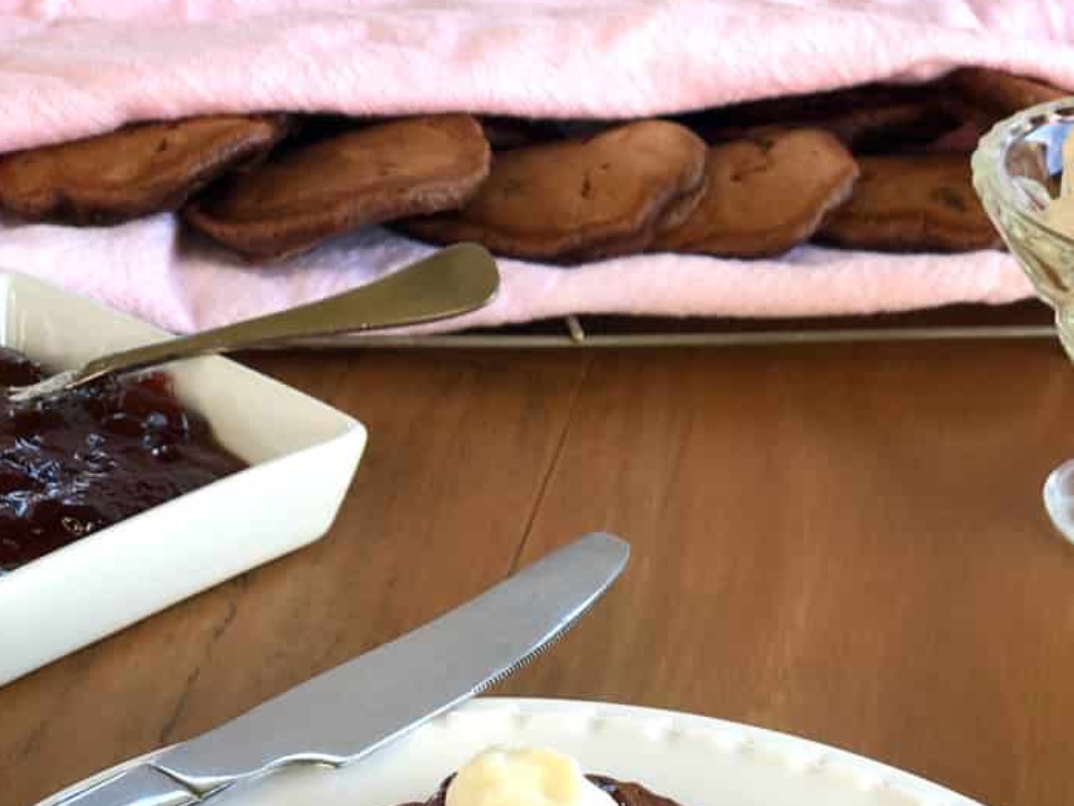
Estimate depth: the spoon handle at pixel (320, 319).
62.5 cm
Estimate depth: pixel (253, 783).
51.6 cm
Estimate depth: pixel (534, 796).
47.9 cm
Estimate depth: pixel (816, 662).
58.2 cm
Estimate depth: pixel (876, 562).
61.5 cm
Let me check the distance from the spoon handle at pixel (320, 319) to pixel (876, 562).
12.0 cm
